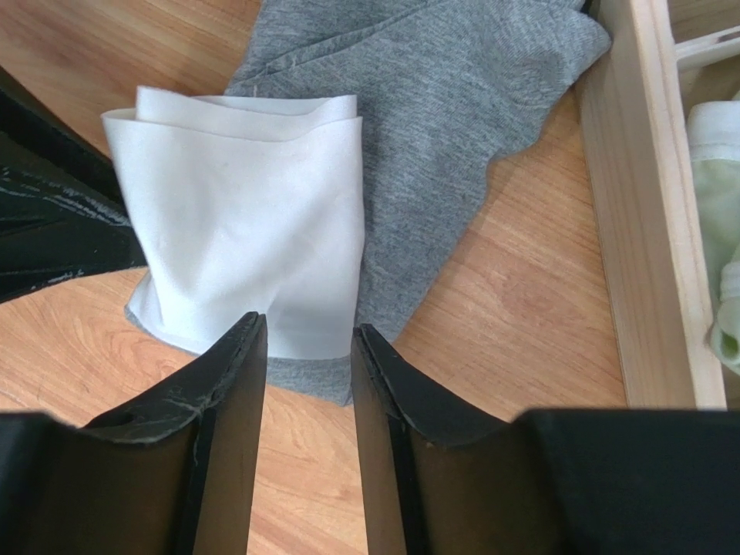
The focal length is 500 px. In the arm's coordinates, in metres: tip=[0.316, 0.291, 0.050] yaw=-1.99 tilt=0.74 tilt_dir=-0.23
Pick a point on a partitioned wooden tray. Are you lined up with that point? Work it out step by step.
Partitioned wooden tray: at (691, 47)
Spot straight below the gripper: (313, 324)
Offset right in the image ≈ 0.088 m
Offset up in the image ≈ 0.071 m
Image right, in the arm's axes = (cos(yaw), sin(yaw)) = (cos(-1.99), sin(-1.99)) = (-0.407, -0.913)
Image up, in the arm's axes = (-sin(yaw), cos(yaw)) = (0.913, -0.407)
Move = offset right × image right + offset up × image up = 0.088 × (-0.407, -0.913) + 0.071 × (0.913, -0.407) = (0.029, -0.109) m
New position = tip + move = (0.316, 0.291) + (0.029, -0.109) = (0.345, 0.182) m
Length of the move = √(0.029² + (-0.109)²) = 0.113 m
Lined up (within 0.02 m)? 0.113 ≥ 0.02, so no
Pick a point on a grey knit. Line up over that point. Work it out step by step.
Grey knit: at (458, 68)
Spot straight below the gripper: (313, 324)
Offset right in the image ≈ 0.043 m
Offset up in the image ≈ 0.076 m
Image right, in the arm's axes = (cos(yaw), sin(yaw)) = (cos(-1.99), sin(-1.99)) = (-0.407, -0.913)
Image up, in the arm's axes = (-sin(yaw), cos(yaw)) = (0.913, -0.407)
Move = offset right × image right + offset up × image up = 0.043 × (-0.407, -0.913) + 0.076 × (0.913, -0.407) = (0.052, -0.070) m
New position = tip + move = (0.316, 0.291) + (0.052, -0.070) = (0.368, 0.221) m
Length of the move = √(0.052² + (-0.070)²) = 0.087 m
Lined up before moving (within 0.02 m)? 0.087 ≥ 0.02, so no
